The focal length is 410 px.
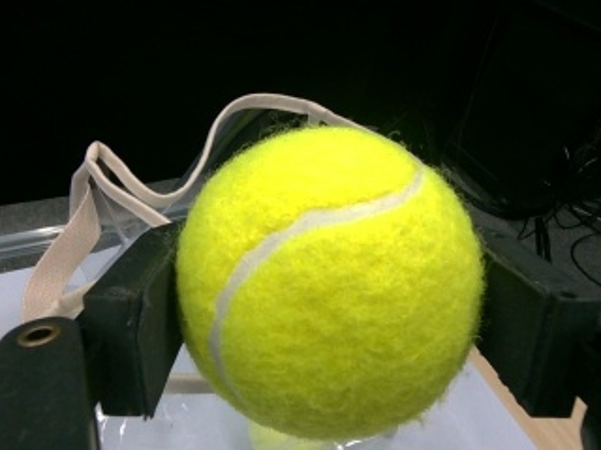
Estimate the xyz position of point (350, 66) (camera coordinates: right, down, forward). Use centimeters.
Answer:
(14.9, -47.7, 123.0)

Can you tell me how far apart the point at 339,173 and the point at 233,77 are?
116.2 centimetres

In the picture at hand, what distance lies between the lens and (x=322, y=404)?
7.1 cm

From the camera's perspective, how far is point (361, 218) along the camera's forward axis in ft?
0.218

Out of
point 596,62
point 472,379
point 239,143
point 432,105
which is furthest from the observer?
point 432,105

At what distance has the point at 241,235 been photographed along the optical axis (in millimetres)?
69

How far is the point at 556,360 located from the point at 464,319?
1.6 centimetres

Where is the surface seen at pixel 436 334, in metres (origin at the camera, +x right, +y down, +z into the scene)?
(0.023, 0.019, 0.071)

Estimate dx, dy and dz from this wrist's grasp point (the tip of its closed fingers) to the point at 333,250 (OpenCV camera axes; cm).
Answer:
(0.0, -0.2, -4.8)

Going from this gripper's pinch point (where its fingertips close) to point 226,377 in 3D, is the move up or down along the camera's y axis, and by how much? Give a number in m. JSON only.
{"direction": "down", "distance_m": 0.022}

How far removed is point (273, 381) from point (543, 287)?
5.0cm

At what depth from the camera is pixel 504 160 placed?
1.538 metres

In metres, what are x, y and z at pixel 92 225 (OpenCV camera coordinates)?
(-0.145, 0.001, 0.280)

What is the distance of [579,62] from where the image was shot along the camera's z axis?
47.93 inches

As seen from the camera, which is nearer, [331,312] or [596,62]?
[331,312]

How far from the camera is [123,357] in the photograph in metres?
0.067

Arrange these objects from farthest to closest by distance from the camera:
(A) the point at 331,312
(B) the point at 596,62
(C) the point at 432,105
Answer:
(C) the point at 432,105 → (B) the point at 596,62 → (A) the point at 331,312

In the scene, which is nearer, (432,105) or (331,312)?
(331,312)

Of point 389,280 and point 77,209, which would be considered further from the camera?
point 77,209

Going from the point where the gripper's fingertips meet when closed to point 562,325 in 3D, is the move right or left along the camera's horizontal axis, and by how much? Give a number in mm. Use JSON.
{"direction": "right", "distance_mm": 39}

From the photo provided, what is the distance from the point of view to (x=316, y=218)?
66 mm

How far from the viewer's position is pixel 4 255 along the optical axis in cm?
123.4

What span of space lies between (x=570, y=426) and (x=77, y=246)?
0.460 m

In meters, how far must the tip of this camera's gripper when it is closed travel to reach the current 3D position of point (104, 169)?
0.213

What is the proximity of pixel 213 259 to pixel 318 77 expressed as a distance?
1243 mm

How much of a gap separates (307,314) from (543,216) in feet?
5.841

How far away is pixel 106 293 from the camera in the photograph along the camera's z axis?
0.066 m
